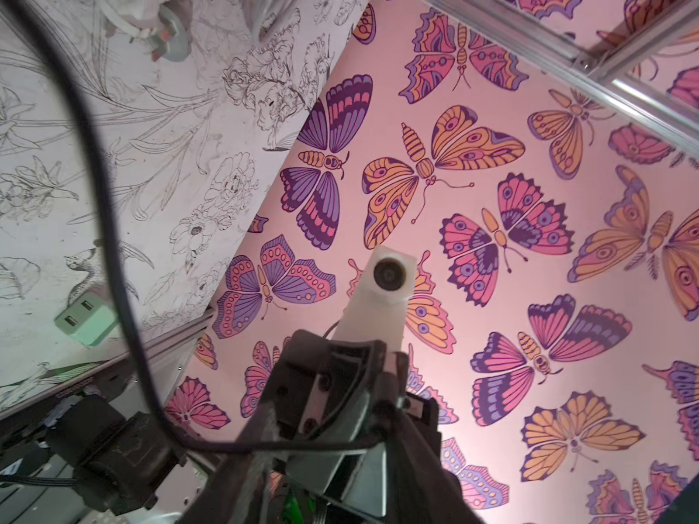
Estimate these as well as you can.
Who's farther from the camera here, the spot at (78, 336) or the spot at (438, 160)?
The spot at (438, 160)

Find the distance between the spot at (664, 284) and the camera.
55.8 centimetres

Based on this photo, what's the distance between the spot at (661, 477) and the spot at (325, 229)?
76.7 centimetres

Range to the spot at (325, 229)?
60.8 centimetres

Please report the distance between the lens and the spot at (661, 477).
59.2 centimetres

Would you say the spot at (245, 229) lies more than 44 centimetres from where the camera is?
Yes

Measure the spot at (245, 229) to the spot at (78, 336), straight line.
32.2 centimetres

